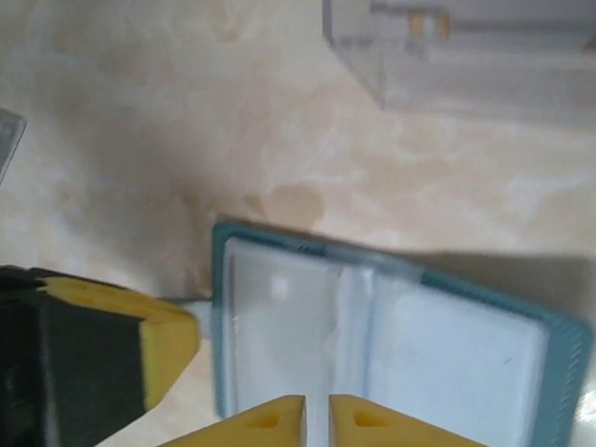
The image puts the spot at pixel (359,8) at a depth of 0.174 m.
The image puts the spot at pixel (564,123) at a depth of 0.149 m.
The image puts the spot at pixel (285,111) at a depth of 0.199 m.
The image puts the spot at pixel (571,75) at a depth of 0.146 m.
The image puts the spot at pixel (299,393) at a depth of 0.213 m.
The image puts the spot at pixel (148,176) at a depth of 0.246 m.
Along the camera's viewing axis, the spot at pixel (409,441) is 0.070 m out.
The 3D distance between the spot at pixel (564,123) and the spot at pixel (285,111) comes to 0.101 m.
